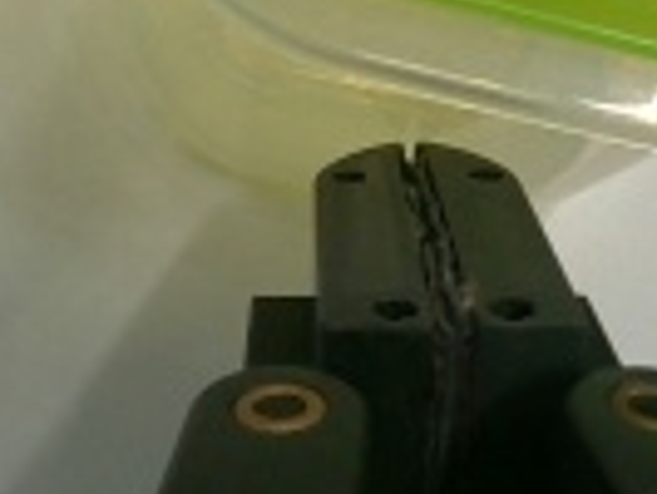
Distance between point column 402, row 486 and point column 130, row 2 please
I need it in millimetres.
74 millimetres
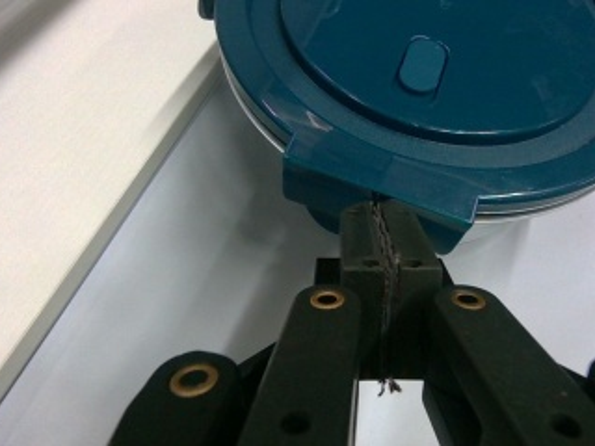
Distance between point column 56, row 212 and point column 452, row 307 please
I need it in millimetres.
146 millimetres
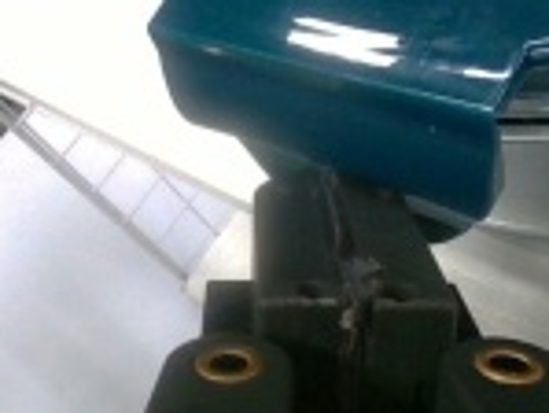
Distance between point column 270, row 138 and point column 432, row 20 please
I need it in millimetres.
35 millimetres
